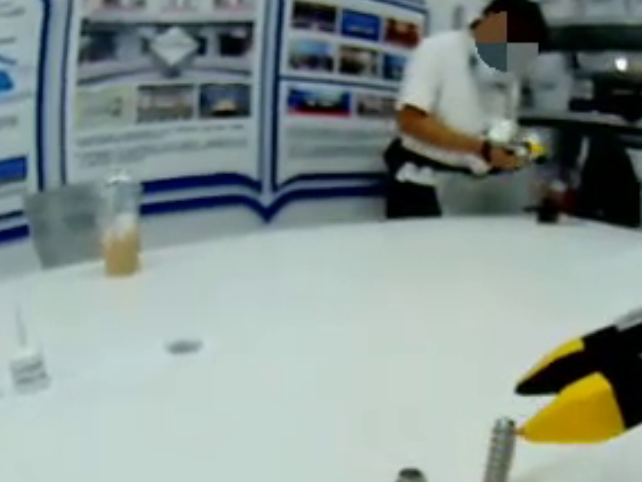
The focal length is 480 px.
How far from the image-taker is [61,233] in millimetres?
1530

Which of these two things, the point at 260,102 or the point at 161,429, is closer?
the point at 161,429

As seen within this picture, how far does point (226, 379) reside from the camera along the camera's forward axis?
1.364ft

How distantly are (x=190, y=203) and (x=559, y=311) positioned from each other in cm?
189.9

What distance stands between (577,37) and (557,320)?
8.175 ft

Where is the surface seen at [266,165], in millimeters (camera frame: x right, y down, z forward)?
(-274, -381, 2372)

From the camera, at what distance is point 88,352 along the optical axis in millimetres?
480

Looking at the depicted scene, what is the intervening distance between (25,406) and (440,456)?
0.367m

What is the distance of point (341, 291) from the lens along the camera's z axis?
68.4 centimetres

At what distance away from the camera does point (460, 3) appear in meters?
2.768

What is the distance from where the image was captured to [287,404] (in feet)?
1.215

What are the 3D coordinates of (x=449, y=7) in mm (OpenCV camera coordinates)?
(736, -1525, 2729)

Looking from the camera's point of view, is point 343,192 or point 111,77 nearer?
point 111,77

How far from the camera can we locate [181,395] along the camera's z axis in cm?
38.8

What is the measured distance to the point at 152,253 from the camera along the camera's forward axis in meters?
0.996

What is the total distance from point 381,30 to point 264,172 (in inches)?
41.47

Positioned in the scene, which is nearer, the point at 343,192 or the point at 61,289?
the point at 61,289
